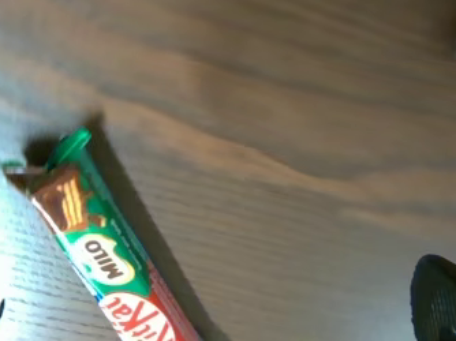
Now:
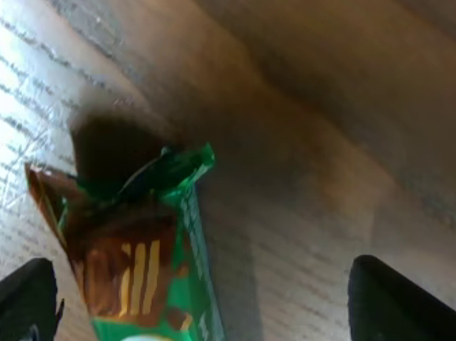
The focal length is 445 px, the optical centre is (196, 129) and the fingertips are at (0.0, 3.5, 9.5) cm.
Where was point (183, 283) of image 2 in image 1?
[93, 199]
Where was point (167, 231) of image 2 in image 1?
[76, 173]
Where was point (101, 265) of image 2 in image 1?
[50, 201]
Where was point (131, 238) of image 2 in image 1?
[60, 182]
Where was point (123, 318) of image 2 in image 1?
[70, 228]
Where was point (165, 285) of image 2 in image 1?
[84, 202]
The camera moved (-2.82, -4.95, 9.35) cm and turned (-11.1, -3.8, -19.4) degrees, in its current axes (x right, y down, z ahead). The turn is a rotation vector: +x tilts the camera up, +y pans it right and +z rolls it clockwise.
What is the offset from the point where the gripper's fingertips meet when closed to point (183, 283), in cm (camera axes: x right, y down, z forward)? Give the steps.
In image 1: (93, 199)
Lens distortion: small
Without the rotation = (93, 199) rotated by (11.1, 3.8, 19.4) degrees = (121, 81)
Shift in y = 81 - 283 = -202 px
Pixels from centre = 81 - 129 = -48 px
Depth = (focal length · move down - pixels from centre · move ahead) / shift = (445 · (-4.95) - (-48) · 9.35) / (-202) = (-2202.75 - (-448.8)) / (-202) = -1753.95 / (-202) = 8.7 cm
Right of the camera = (x - centre x) · depth / focal length = (183 - 196) · 8.7 / 445 = -0.3 cm
Down from the camera = (y - centre y) · depth / focal length = (283 - 129) · 8.7 / 445 = 3.0 cm
Offset = (right, down, depth) - fingertips = (-0.3, 3.0, 8.7) - (0.0, 3.5, 9.5) = (-0.3, -0.5, -0.8) cm
Would closing now pinch that exact spot? yes
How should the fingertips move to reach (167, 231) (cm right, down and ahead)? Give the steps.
In image 1: (76, 173)
Lens distortion: small
Without the rotation = (76, 173) rotated by (11.1, 3.8, 19.4) degrees = (113, 51)
Shift in y = 51 - 231 = -180 px
Pixels from centre = 51 - 129 = -78 px
Depth = (focal length · move down - pixels from centre · move ahead) / shift = (445 · (-4.95) - (-78) · 9.35) / (-180) = (-2202.75 - (-729.3)) / (-180) = -1473.45 / (-180) = 8.2 cm
Right of the camera = (x - centre x) · depth / focal length = (167 - 196) · 8.2 / 445 = -0.5 cm
Down from the camera = (y - centre y) · depth / focal length = (231 - 129) · 8.2 / 445 = 1.9 cm
Offset = (right, down, depth) - fingertips = (-0.5, 1.9, 8.2) - (0.0, 3.5, 9.5) = (-0.5, -1.6, -1.3) cm
Would closing now pinch that exact spot? no
